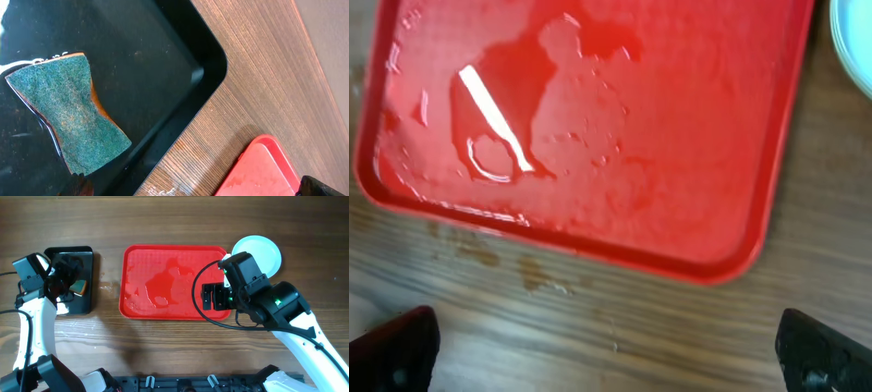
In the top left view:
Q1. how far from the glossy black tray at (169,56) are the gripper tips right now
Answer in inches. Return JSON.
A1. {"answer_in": 6.7}

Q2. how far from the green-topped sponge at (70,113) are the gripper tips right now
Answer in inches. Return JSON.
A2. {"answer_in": 4.5}

